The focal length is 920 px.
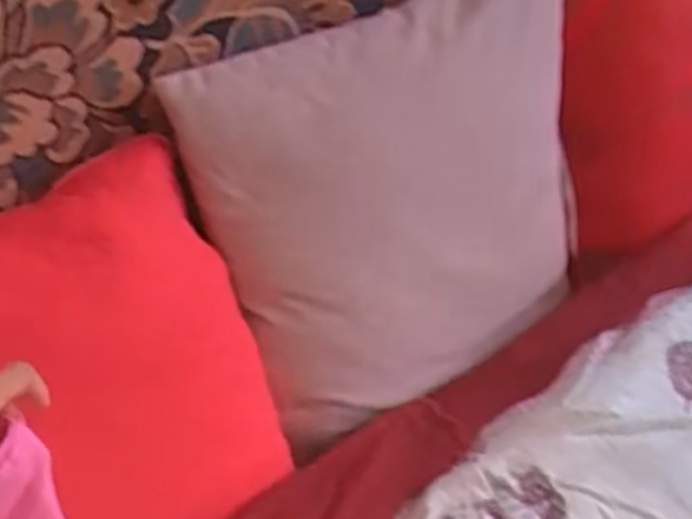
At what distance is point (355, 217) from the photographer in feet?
2.437

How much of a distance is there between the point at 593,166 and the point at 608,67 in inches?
4.40

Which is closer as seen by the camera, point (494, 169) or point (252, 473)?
point (252, 473)

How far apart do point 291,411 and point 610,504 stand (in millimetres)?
289

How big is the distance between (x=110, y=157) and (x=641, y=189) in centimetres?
60.4

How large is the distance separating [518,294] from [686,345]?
0.174m

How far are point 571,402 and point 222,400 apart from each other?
33.6 centimetres

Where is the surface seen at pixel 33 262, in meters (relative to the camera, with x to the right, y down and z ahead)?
(-0.200, 0.002, 0.589)

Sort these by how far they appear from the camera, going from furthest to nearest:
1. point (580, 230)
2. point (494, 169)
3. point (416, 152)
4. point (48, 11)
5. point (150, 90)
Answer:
point (580, 230), point (494, 169), point (416, 152), point (150, 90), point (48, 11)

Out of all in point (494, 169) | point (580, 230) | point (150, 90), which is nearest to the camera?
point (150, 90)

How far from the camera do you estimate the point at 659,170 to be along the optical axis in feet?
3.289

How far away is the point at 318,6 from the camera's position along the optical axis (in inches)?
29.43

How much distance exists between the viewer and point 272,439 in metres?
0.761

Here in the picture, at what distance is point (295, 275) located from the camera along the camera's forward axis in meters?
0.751

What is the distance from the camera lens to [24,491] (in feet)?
1.837

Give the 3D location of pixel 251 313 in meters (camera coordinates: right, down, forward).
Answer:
(-0.079, 0.045, 0.766)

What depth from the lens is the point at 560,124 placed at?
932 millimetres

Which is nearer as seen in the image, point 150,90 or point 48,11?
point 48,11

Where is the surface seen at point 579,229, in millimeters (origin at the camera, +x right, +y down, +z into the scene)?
(258, -33, 1020)

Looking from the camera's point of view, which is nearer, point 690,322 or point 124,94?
point 124,94

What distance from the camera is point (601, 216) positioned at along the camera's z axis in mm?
1017

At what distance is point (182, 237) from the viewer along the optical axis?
67.1 cm

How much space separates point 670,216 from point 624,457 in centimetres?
33.4
